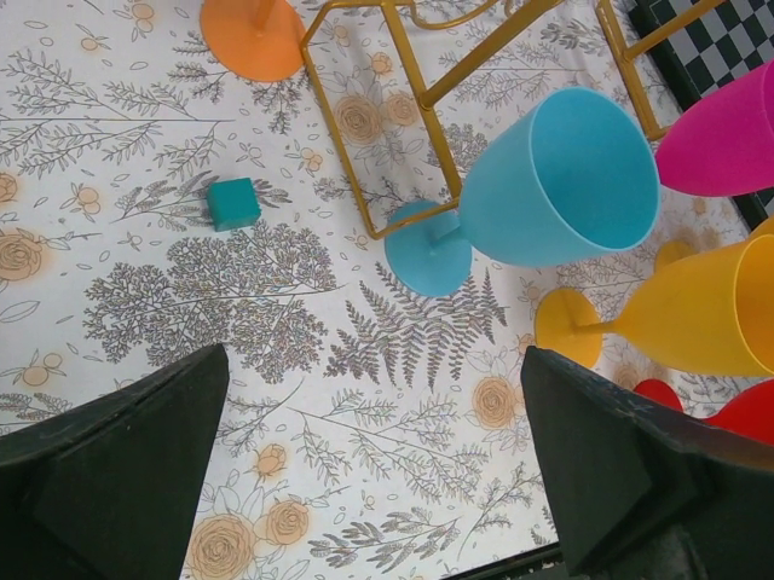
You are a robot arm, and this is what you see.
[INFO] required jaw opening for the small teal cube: 1.2 inches.
